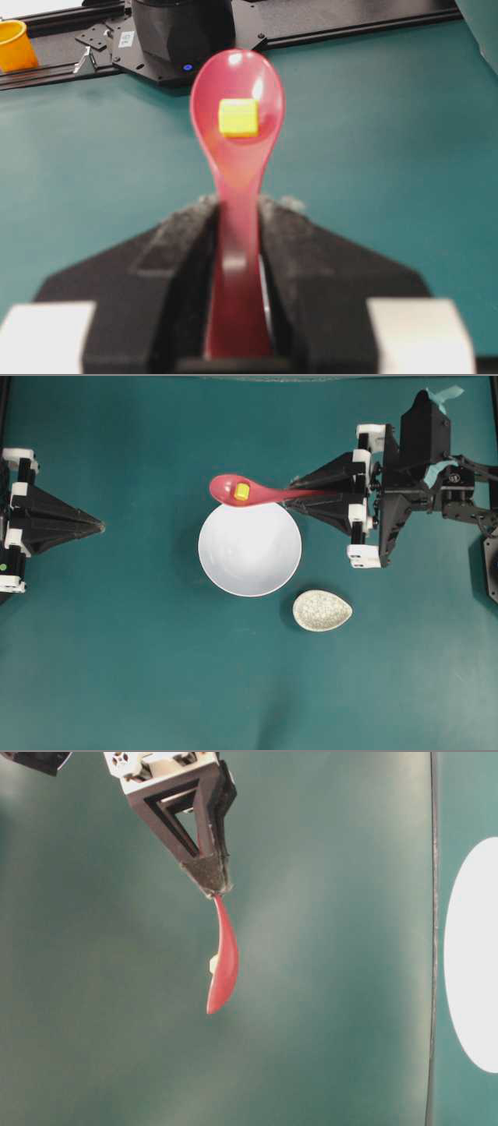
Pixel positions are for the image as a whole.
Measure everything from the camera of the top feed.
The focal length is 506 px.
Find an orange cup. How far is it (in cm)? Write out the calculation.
Position in the image: (15, 43)
Edge pixels: (18, 20), (18, 70)
Size in pixels = 70 - 20 = 50 px
Physical size ≈ 6.4 cm
Distance from the camera = focal length * physical size / size in pixels = 506 * 6.4 / 50 = 64.8 cm
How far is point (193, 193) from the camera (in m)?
0.508
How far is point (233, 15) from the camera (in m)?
0.638
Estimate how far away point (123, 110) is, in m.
0.605
